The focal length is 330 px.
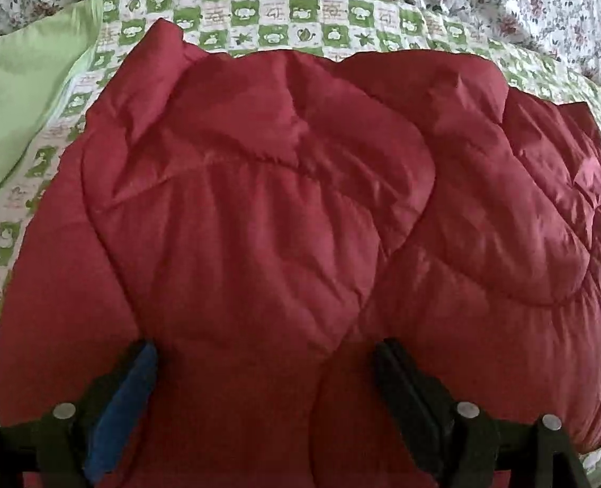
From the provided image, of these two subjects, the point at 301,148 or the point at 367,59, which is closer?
the point at 301,148

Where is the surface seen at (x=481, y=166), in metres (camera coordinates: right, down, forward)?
(0.095, -0.041, 0.149)

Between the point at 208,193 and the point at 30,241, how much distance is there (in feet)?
0.290

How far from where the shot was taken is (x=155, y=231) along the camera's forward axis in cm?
12.0

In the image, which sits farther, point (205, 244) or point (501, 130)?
point (501, 130)

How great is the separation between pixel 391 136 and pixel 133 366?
15.3 centimetres

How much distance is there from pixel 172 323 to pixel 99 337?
0.098 feet

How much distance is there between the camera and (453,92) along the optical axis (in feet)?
0.578

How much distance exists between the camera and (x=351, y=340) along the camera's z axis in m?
0.111

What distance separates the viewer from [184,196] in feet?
0.421

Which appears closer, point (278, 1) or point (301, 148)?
point (301, 148)

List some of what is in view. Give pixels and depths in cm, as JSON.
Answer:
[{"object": "green-and-white checkered sheet", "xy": [260, 14], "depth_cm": 36.7}, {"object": "red quilted jacket", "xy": [281, 238], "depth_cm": 12.3}]

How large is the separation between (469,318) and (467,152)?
3.60 inches

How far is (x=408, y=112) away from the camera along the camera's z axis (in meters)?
0.177

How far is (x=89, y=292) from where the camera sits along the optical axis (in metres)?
0.107

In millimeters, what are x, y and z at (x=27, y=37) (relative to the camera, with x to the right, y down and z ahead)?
(-421, -343, 301)

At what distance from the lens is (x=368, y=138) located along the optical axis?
0.512 feet

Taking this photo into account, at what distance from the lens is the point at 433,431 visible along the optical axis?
6.6 centimetres
